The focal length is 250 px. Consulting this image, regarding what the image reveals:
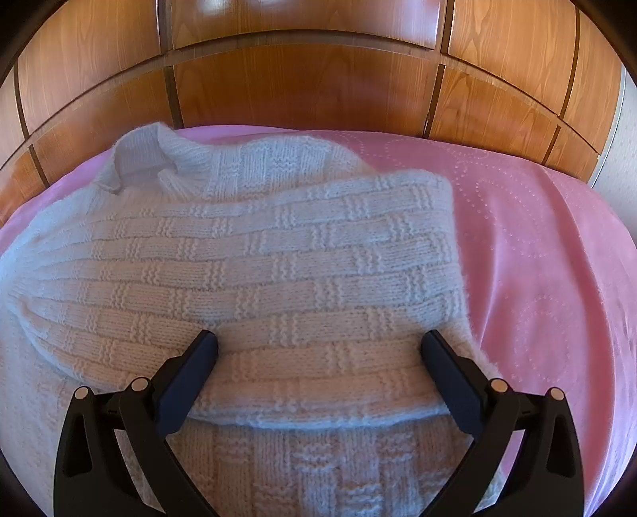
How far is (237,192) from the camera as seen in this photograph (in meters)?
0.164

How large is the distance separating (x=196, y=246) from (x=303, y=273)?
7.1 centimetres

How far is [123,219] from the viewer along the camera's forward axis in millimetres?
147

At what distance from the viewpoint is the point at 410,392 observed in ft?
0.302

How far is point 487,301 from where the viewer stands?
0.443 feet

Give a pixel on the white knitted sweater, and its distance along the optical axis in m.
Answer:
(258, 259), 0.133 m

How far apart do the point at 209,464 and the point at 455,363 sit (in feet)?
0.378

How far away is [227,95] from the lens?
0.881 feet

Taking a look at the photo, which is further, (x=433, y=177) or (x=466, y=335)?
(x=433, y=177)

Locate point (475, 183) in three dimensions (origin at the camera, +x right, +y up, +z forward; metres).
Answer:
(0.170, 0.091, 0.226)

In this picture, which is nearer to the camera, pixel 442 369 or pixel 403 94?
pixel 442 369

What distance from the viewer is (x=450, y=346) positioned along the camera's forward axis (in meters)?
0.090

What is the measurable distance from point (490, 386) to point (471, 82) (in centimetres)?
43.5

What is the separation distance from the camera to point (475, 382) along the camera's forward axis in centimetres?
6.8

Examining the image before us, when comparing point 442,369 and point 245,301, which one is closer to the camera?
point 442,369

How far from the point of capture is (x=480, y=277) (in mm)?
146

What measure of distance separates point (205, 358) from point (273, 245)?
7.1 centimetres

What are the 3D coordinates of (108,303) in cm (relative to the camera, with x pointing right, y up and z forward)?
(-13.2, -2.3, 11.1)
